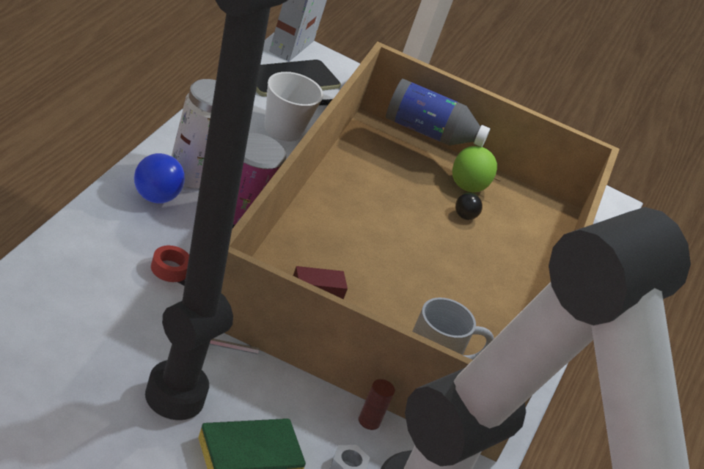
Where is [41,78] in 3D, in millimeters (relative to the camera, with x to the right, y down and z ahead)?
(-702, -354, 2979)

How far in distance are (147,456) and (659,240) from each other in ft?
1.994

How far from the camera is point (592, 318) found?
1162 mm

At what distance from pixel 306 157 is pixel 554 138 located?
41.6 cm

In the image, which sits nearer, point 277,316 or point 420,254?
point 277,316

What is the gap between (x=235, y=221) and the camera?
176.1 cm

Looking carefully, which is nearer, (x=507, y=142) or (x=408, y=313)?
(x=408, y=313)

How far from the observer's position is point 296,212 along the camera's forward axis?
182.5 cm

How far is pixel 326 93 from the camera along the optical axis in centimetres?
209.0

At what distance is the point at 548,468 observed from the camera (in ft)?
8.163

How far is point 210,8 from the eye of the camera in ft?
11.239

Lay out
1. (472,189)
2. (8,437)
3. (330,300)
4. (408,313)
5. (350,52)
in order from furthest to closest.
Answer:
1. (350,52)
2. (472,189)
3. (408,313)
4. (330,300)
5. (8,437)

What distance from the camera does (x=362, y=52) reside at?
347.5cm

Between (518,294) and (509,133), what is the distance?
0.984ft

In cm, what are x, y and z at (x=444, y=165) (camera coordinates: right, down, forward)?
(14.1, -10.5, 201.9)

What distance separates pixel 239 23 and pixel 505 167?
0.906m

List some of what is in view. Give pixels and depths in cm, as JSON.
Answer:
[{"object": "hex key", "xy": [235, 346], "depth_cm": 158.8}, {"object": "bottle", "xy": [434, 116], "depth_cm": 194.1}]

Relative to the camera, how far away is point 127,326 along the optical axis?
1.571m
